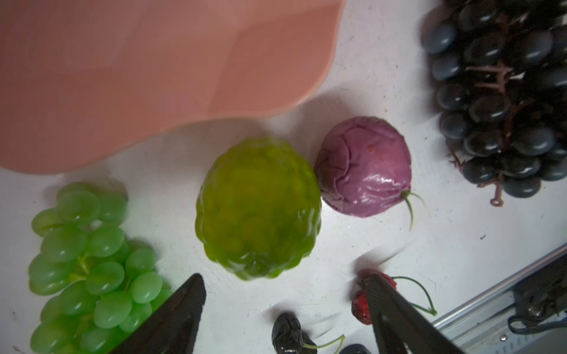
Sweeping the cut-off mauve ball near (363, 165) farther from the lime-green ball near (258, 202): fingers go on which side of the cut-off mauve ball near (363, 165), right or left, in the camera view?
left

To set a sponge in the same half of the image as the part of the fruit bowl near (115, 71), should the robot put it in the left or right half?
left

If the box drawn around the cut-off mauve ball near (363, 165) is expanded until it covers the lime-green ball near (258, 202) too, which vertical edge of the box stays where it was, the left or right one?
right

